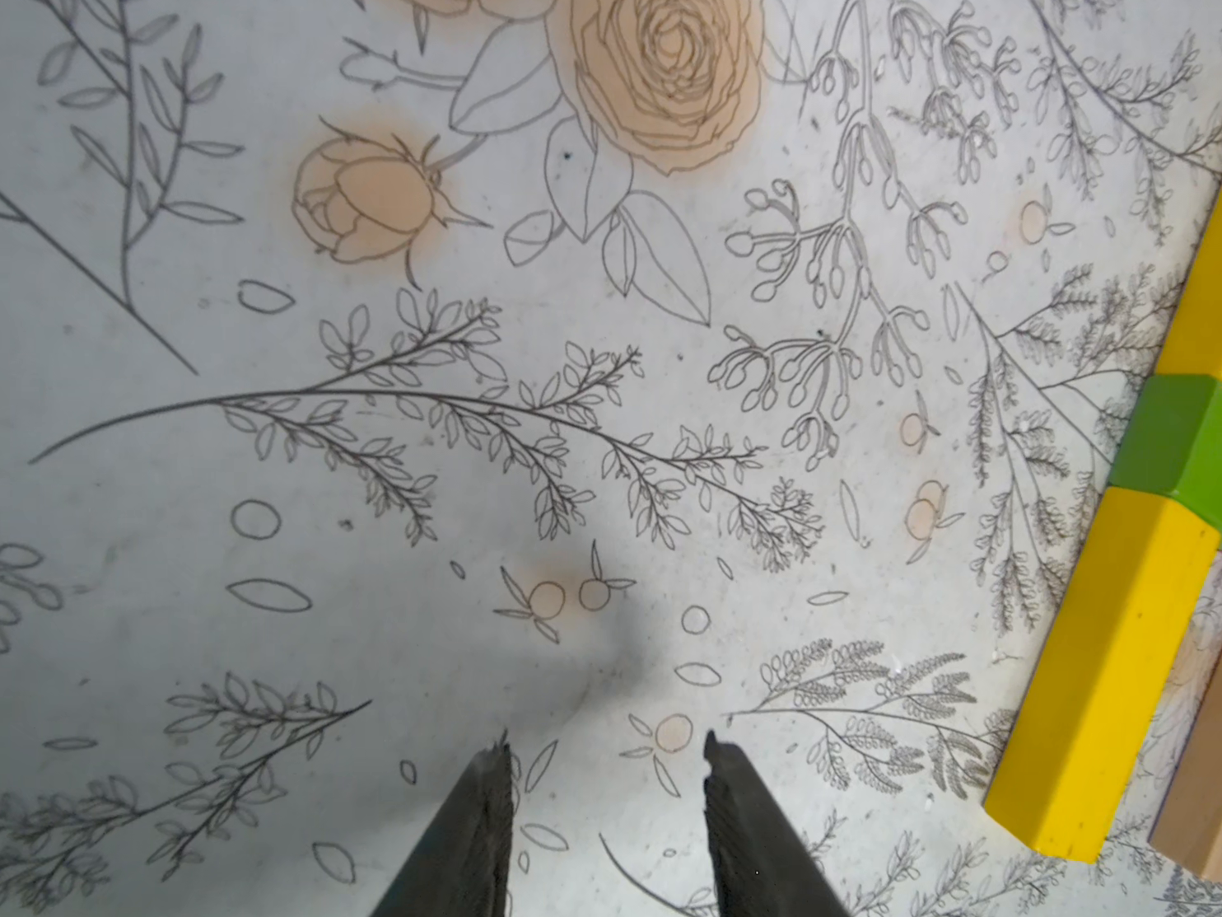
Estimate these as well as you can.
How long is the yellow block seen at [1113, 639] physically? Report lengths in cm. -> 8.9 centimeters
